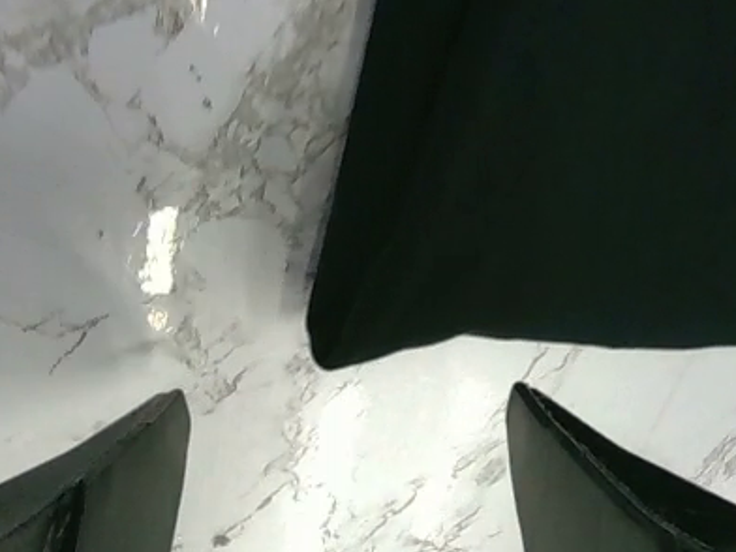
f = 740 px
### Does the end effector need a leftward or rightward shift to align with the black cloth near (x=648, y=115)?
Right

